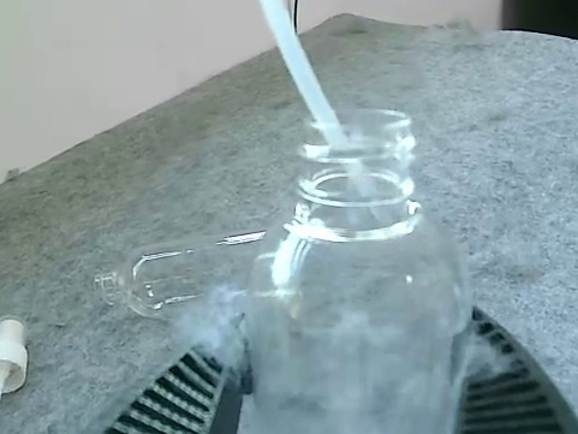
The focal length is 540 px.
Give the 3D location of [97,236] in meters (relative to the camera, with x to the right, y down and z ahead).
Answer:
(-0.135, 0.014, 0.382)

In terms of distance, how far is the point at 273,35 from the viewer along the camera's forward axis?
0.67 metres

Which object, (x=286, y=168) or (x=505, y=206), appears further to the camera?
(x=286, y=168)

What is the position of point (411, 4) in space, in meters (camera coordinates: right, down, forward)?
(0.195, -0.338, 0.886)

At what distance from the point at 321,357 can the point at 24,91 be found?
451 mm

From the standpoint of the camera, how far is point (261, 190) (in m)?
0.40

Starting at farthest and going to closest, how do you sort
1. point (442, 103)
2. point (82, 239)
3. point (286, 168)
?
point (442, 103) → point (286, 168) → point (82, 239)

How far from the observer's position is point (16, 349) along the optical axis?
0.907 ft

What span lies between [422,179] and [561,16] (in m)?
1.04

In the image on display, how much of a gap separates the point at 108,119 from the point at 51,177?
3.81 inches

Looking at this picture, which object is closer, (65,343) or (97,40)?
(65,343)

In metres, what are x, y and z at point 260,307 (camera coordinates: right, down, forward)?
(-0.006, 0.018, 0.108)

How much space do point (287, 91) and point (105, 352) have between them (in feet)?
1.13

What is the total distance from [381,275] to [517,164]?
0.33m

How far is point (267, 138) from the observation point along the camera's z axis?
1.548ft

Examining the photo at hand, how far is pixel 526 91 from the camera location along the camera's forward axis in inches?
18.88

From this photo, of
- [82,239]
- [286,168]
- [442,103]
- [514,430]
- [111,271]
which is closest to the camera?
[514,430]

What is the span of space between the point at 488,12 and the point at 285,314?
3.805ft

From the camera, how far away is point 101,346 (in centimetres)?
29.1

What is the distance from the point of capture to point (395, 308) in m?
0.10

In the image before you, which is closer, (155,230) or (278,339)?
(278,339)

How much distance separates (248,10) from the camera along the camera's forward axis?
631mm

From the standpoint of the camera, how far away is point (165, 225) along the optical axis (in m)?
0.38
